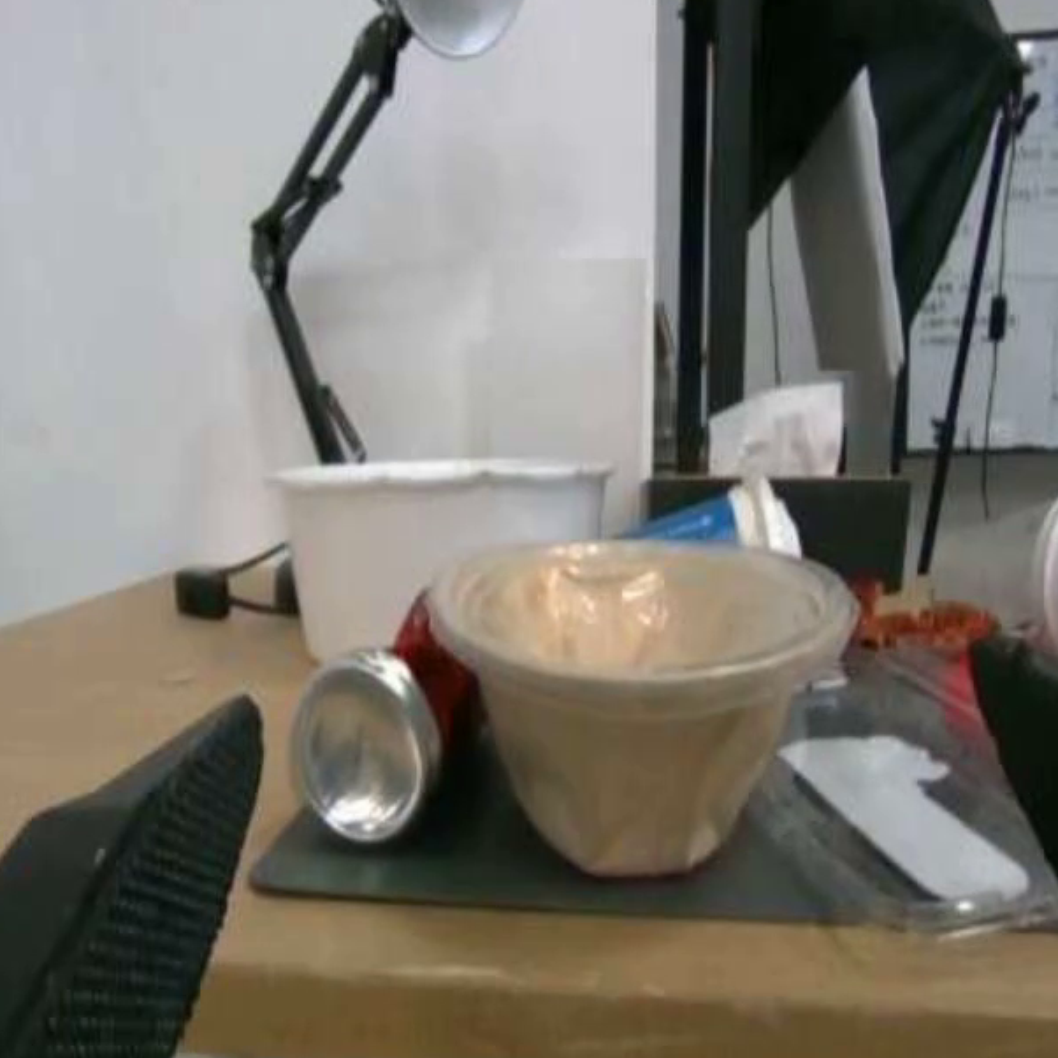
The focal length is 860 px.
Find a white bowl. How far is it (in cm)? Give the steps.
Location: (376, 528)
Edge pixels: (295, 566), (602, 509)
Size in the image = sqrt((602 - 295)**2 + (566 - 509)**2) = 312 px
Physical size ~ 18.1 cm
Distance from the camera = focal length * physical size / size in the image = 860 * 18.1 / 312 = 49.9 cm
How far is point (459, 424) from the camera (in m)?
0.863
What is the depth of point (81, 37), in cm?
84.0
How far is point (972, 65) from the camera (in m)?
1.343
